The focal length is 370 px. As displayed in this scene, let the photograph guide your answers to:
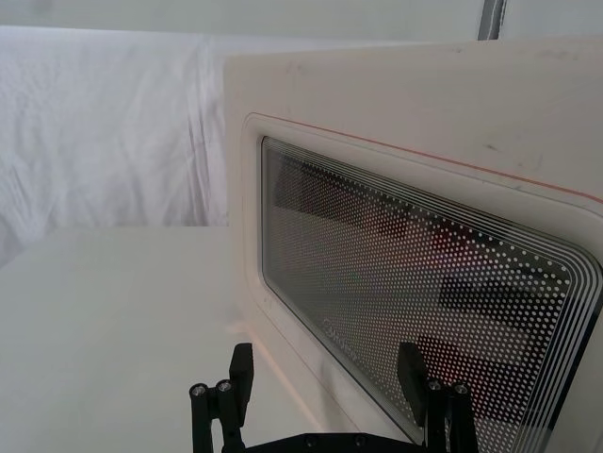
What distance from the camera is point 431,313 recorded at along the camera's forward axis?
178mm

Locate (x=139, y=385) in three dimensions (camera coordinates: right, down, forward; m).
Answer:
(-0.138, 0.133, 0.311)

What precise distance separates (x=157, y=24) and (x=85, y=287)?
0.57m

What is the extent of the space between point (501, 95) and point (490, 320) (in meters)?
0.09

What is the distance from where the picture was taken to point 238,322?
388 mm

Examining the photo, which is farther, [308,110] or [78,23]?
[78,23]

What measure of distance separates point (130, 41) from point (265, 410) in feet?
1.90

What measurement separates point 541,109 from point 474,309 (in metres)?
0.09

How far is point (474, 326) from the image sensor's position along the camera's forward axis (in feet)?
0.54

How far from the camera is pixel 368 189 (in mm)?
191

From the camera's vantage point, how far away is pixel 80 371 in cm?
32.4

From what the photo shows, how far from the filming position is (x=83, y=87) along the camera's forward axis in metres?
0.60

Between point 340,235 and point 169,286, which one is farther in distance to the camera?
point 169,286

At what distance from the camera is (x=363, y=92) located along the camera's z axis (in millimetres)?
175

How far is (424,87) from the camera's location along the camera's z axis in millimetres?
157

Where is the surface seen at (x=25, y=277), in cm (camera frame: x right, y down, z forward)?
(-34.3, 6.2, 45.6)

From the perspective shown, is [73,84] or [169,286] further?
[73,84]
